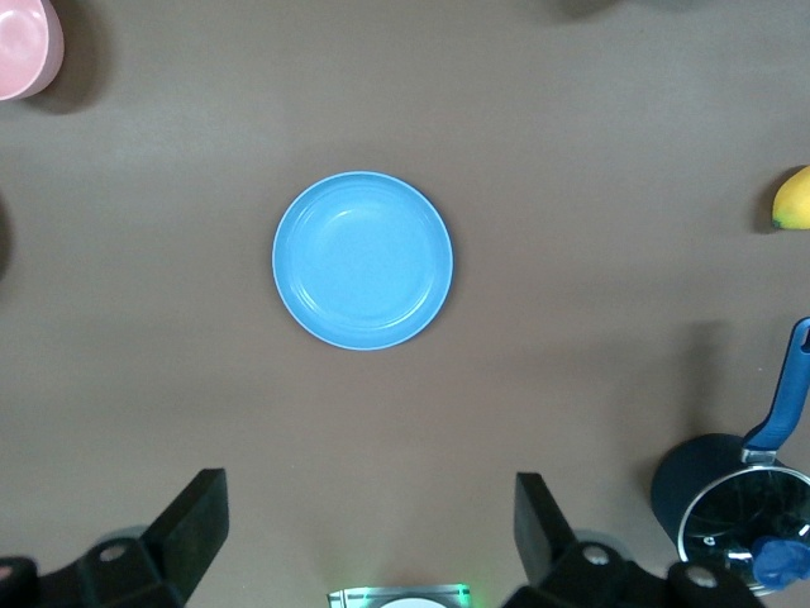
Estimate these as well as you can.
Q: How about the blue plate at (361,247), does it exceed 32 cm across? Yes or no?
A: no
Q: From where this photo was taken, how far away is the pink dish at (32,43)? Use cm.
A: The camera is 49.8 cm from the pink dish at (32,43).
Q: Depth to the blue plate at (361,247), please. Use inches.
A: Around 21.6 in.
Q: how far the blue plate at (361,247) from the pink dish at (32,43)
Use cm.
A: It's about 39.2 cm.
